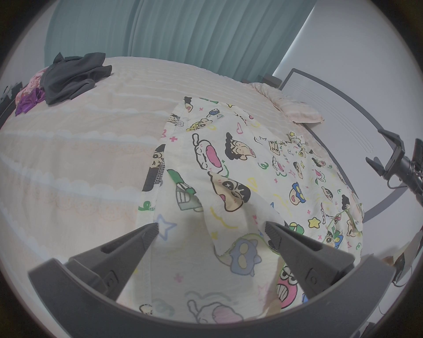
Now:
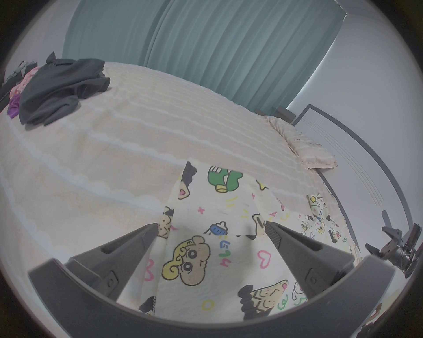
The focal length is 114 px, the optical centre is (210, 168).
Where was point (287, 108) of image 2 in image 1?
[273, 75]
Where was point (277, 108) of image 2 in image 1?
[264, 76]
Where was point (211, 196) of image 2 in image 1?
[198, 110]
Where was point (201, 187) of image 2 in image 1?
[191, 107]
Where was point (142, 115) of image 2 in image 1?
[146, 83]
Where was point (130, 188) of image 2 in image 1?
[149, 109]
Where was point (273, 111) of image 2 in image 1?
[260, 79]
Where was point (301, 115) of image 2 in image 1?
[286, 80]
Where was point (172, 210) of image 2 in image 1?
[175, 115]
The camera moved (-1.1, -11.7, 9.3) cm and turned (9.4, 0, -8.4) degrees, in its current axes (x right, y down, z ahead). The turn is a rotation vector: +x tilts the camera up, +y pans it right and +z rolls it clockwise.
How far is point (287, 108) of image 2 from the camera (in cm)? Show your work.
In image 1: (273, 75)
Lens distortion: too large to triangulate
Estimated depth ≈ 119.8 cm
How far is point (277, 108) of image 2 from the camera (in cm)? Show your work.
In image 1: (264, 76)
Lens distortion: too large to triangulate
Estimated depth ≈ 125.1 cm
